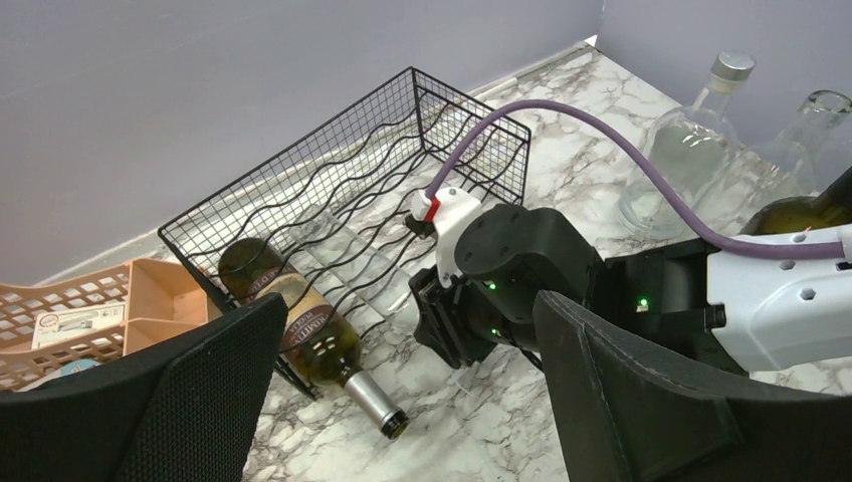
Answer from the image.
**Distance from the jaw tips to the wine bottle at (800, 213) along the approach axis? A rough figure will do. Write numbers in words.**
Six inches.

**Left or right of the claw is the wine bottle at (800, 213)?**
Right.

